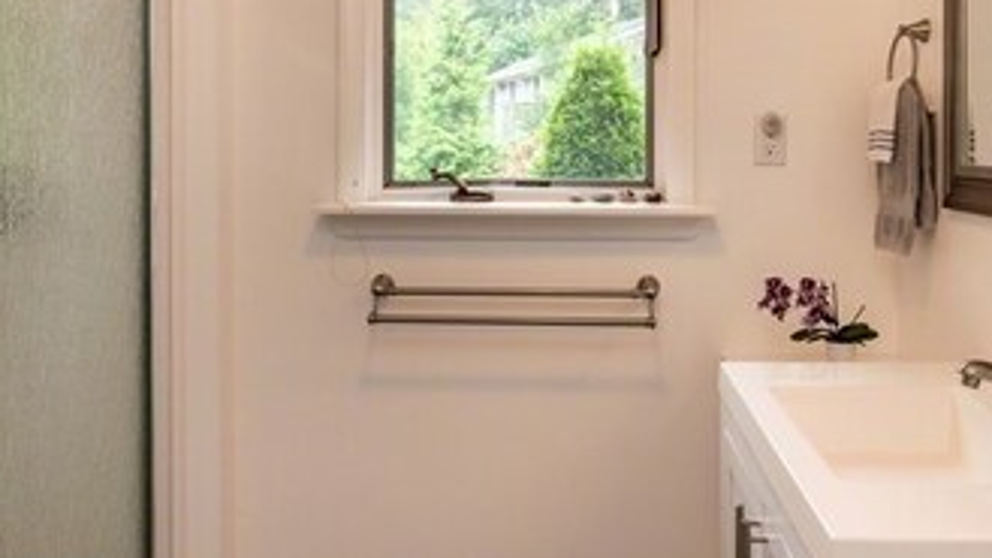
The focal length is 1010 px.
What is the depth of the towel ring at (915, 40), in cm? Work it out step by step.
Opposite edges: (914, 19), (890, 80)
Physical span ≈ 13.5 cm
Apparent span = √((914 - 890)² + (80 - 19)²) = 66 px
Depth = focal length · physical span / apparent span = 1010 · 13.5 / 66 = 206.6 cm
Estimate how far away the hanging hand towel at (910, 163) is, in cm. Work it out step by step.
Opposite edges: (909, 76), (905, 252)
Physical span ≈ 34.3 cm
Apparent span = √((909 - 905)² + (252 - 76)²) = 176 px
Depth = focal length · physical span / apparent span = 1010 · 34.3 / 176 = 196.8 cm
